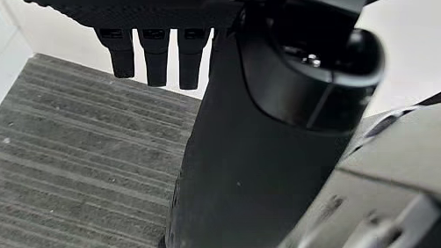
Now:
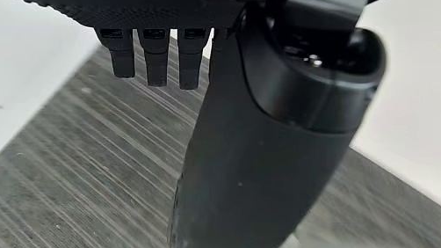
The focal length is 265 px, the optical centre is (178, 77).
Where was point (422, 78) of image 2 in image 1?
hidden
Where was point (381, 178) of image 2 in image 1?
hidden
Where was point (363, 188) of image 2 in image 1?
hidden
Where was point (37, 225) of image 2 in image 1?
out of view
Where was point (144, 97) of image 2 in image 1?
[74, 130]
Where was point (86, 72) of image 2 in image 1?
[2, 123]
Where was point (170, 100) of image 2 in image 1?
[102, 125]
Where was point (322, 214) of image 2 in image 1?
hidden
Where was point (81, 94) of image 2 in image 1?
[2, 148]
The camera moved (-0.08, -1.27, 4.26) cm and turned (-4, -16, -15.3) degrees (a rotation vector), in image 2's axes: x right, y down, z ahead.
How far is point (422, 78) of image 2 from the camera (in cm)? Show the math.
Same point in image 1: hidden, so can't triangulate
Depth ~ 36.4 cm
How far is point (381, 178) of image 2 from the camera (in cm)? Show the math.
Same point in image 1: hidden, so can't triangulate
Depth ~ 53.0 cm
